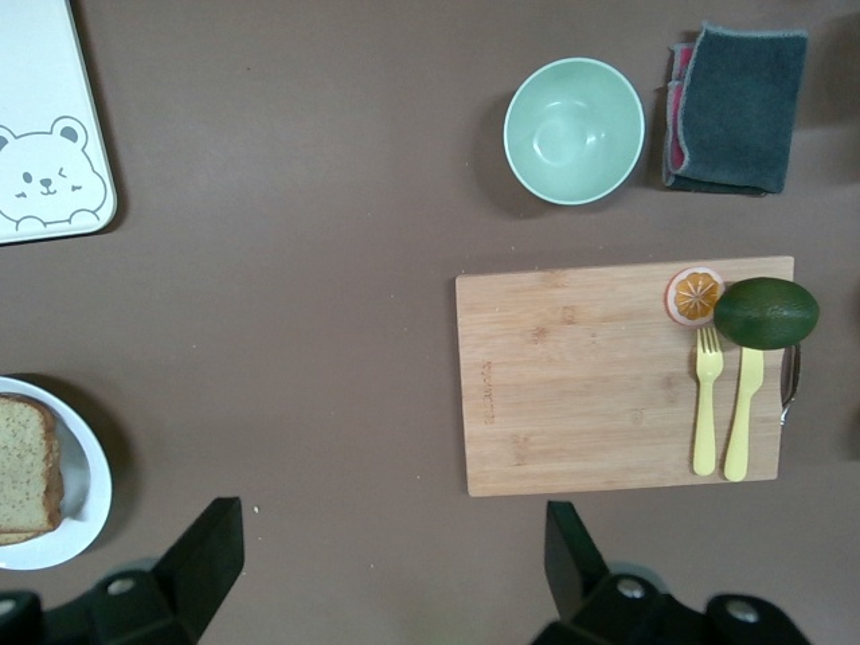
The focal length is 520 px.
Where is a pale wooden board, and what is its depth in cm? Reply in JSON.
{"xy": [578, 368], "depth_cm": 52.2}
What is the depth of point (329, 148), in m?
0.498
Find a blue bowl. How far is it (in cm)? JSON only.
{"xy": [574, 121], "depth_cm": 47.3}
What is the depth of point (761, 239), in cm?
50.5
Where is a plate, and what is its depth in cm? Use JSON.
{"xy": [85, 504], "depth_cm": 56.0}
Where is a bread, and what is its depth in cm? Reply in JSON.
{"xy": [31, 477], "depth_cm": 52.1}
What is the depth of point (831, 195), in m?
0.494
